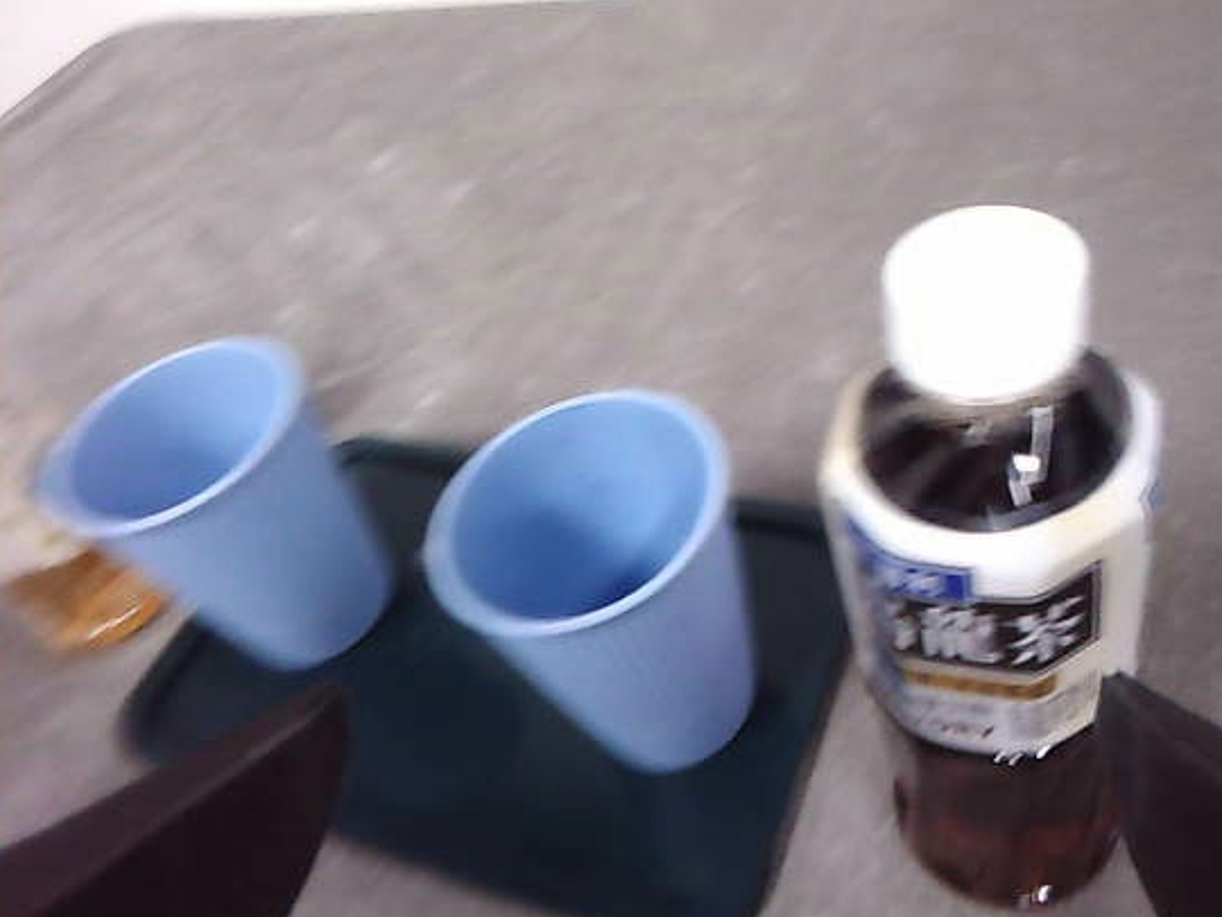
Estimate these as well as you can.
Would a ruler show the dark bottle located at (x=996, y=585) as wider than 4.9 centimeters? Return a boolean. true
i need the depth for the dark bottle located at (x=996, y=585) It's roughly 0.180 meters from the lens.
